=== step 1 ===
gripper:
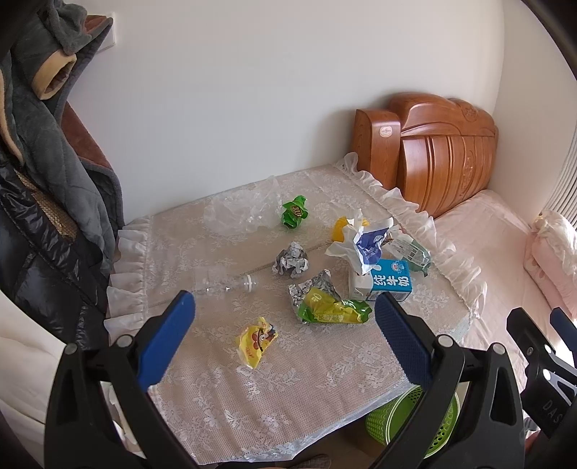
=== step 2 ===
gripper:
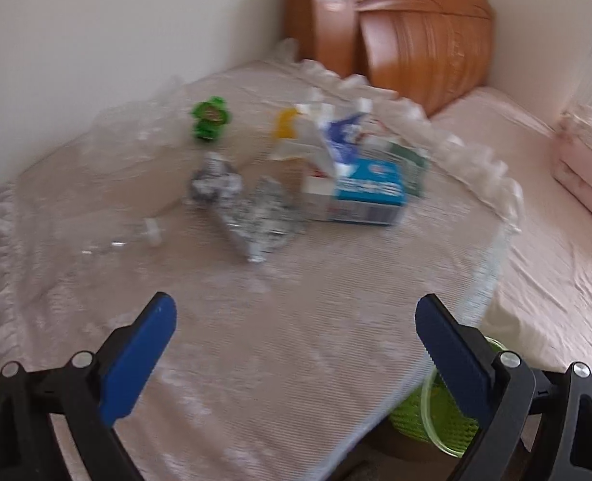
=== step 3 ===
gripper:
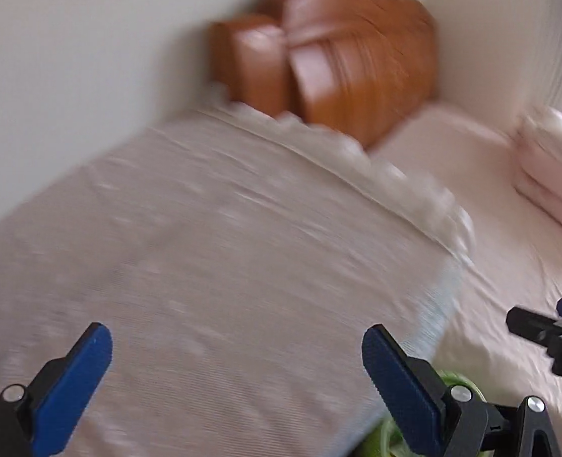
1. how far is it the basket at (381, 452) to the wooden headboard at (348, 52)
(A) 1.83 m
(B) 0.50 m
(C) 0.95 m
C
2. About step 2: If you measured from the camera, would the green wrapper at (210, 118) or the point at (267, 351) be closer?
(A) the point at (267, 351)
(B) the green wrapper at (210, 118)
A
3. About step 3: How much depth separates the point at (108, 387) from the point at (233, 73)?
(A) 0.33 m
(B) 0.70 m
A
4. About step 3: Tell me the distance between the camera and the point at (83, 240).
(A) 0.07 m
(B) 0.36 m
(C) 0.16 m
B
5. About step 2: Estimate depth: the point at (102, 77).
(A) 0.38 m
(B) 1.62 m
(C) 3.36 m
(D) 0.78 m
A
